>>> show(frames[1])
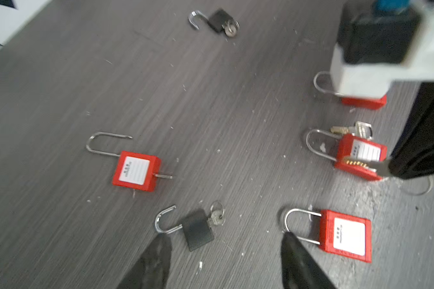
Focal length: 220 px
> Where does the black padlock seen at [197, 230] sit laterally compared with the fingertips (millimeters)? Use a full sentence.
Compared with the fingertips, the black padlock seen at [197, 230] sits off to the side by 26 mm left.
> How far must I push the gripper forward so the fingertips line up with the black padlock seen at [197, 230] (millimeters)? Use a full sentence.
Along where the gripper points, the separation between its tips and the black padlock seen at [197, 230] is 103 mm.
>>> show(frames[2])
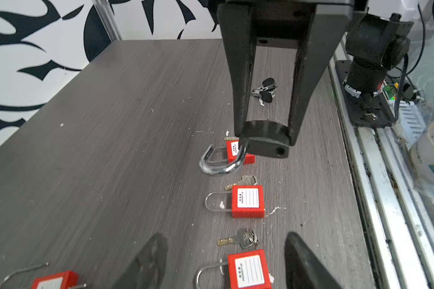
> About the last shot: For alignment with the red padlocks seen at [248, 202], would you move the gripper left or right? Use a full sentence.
The lateral correction needed for the red padlocks seen at [248, 202] is to the right.
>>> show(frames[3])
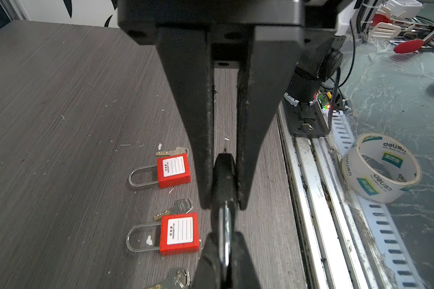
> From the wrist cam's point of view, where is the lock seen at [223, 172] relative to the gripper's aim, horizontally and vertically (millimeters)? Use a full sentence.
The sideways and vertical offset from the gripper's axis to the lock seen at [223, 172] is 1 mm right and 21 mm up.
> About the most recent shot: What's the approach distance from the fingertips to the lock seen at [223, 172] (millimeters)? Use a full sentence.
The gripper's remaining advance to be level with the lock seen at [223, 172] is 21 mm.
